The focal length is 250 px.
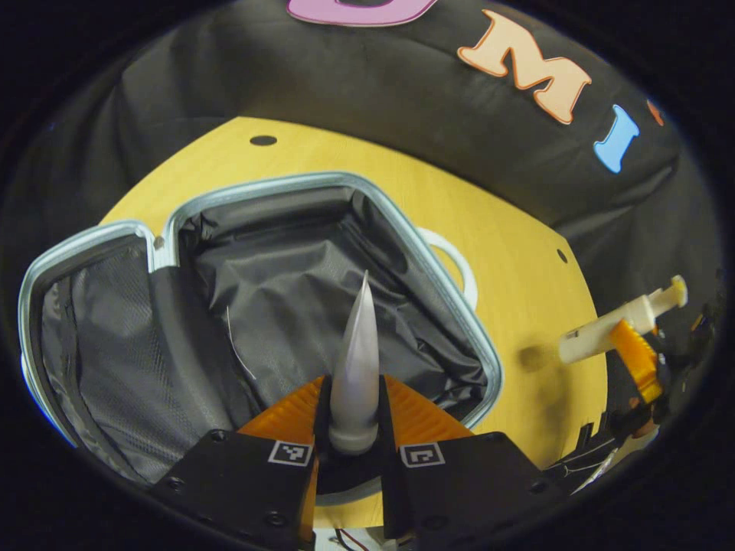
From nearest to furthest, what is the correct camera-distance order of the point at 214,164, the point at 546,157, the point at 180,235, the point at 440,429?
1. the point at 440,429
2. the point at 180,235
3. the point at 214,164
4. the point at 546,157

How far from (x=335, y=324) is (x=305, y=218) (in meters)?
0.13

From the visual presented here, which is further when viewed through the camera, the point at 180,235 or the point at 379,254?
the point at 379,254

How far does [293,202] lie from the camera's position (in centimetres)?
23.8

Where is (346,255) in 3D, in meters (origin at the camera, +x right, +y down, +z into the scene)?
(-0.023, -0.026, 0.269)

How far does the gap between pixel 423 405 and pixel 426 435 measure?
0.03 meters

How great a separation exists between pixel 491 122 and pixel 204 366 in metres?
0.63

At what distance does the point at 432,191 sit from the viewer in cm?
45.6

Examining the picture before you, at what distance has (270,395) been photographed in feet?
0.58

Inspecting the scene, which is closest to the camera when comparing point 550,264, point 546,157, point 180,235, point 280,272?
point 180,235

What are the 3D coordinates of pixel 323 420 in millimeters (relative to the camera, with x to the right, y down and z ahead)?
(-19, 73, 90)

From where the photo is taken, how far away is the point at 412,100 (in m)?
0.36

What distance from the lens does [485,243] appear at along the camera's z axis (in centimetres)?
42.3

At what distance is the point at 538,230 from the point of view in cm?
57.7

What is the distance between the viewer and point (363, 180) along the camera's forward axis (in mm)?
260

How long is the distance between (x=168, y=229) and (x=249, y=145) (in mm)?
321

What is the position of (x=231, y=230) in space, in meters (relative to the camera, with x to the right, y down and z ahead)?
(-0.136, -0.052, 0.215)

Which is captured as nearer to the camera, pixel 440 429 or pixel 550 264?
pixel 440 429

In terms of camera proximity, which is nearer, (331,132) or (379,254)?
(379,254)

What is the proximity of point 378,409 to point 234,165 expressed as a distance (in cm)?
42.4

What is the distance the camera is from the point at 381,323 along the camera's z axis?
0.25m

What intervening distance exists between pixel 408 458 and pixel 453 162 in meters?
0.61

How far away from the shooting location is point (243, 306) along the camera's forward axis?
21.1 cm
